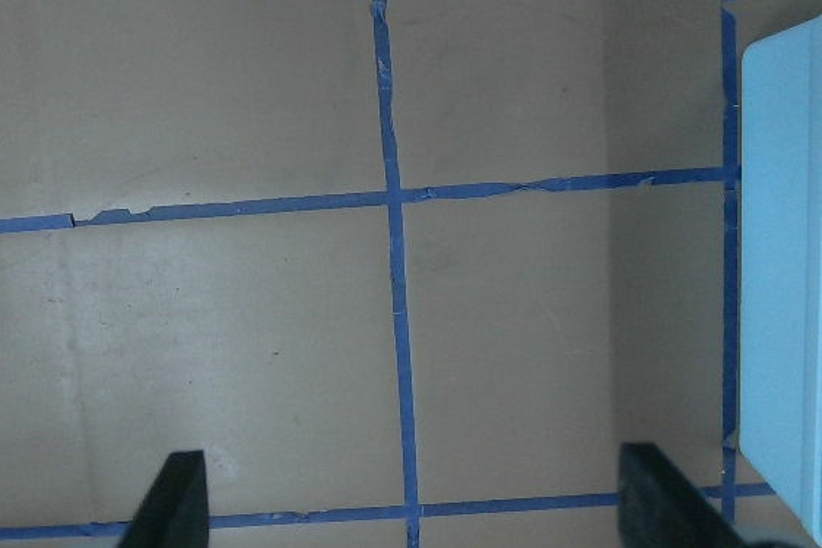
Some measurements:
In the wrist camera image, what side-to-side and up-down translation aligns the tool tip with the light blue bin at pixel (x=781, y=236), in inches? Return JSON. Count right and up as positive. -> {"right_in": 10.2, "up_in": 0.6}
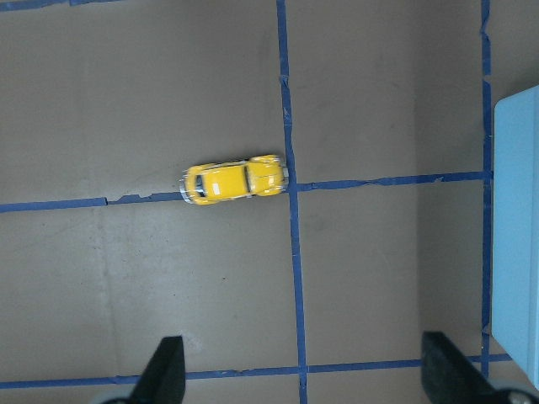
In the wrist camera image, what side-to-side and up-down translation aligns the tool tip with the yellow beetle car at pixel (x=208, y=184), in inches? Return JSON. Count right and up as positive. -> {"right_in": -3.4, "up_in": 1.8}
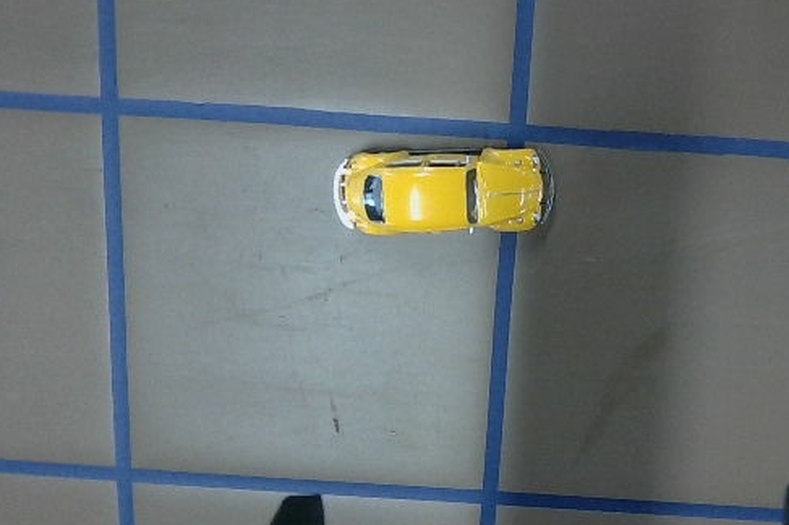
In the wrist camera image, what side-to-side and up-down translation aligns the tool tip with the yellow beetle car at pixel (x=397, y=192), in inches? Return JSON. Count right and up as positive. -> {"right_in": -2.6, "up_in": 2.2}
